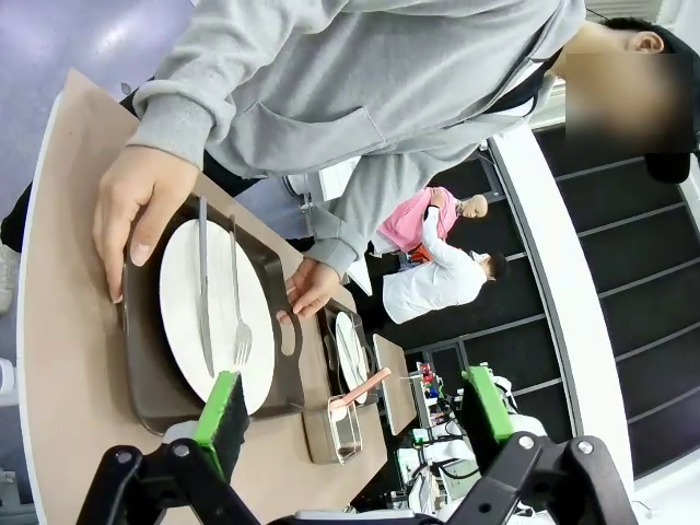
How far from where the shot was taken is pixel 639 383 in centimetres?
344.6

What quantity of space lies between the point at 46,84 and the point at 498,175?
4785mm

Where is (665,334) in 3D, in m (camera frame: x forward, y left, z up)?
(3.457, -3.607, -0.747)

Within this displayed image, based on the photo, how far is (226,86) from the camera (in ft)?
1.094

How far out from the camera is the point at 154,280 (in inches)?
15.72

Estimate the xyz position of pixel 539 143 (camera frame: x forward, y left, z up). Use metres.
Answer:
(4.527, -2.449, 1.601)

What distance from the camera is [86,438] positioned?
0.250 metres

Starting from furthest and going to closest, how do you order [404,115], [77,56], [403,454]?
[403,454] > [77,56] > [404,115]

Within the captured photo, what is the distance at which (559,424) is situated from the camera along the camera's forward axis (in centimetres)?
388.5

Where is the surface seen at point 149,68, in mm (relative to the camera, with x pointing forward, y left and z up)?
(1664, 1015, 1018)

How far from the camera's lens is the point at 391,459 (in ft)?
6.666

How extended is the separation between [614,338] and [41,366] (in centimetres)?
474.5

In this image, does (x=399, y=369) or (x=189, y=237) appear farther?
(x=399, y=369)

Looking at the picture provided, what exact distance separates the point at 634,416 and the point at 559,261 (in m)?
2.011

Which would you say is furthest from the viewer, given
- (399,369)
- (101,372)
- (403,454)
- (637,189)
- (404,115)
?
(637,189)

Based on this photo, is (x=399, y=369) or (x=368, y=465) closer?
(x=368, y=465)

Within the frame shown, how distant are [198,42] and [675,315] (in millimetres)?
5080

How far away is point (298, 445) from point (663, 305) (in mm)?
4719

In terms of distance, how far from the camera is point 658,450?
10.346 ft

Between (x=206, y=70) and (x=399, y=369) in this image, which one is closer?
(x=206, y=70)

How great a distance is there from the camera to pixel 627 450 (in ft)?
10.797

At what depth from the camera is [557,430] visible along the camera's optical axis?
12.722 feet

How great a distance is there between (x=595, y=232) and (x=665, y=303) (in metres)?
1.230
